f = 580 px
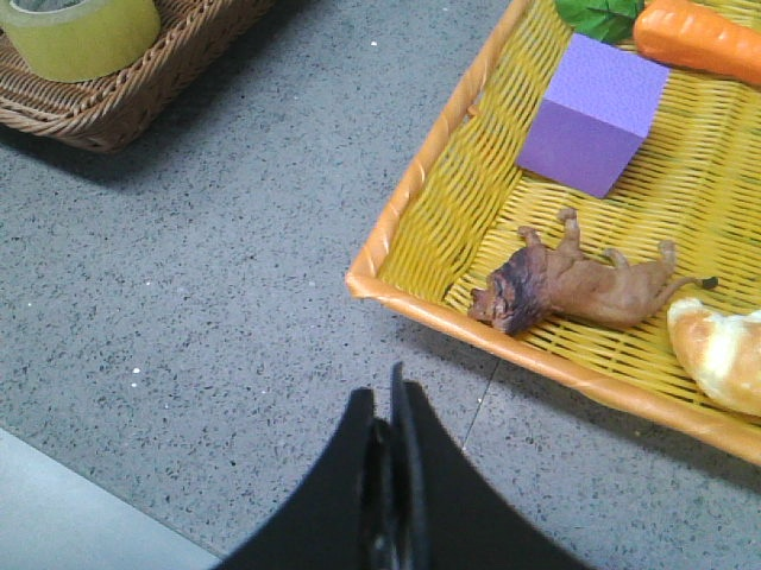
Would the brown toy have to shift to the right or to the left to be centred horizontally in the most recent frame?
left
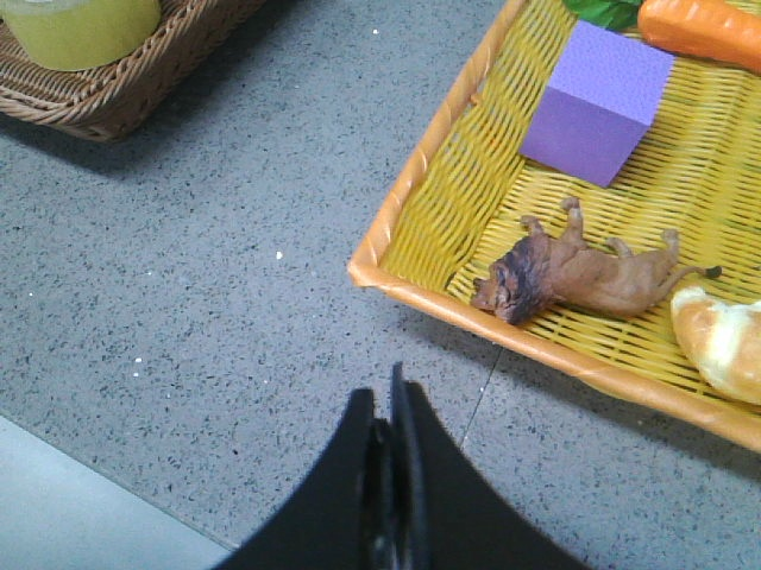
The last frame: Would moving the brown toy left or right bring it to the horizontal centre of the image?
left
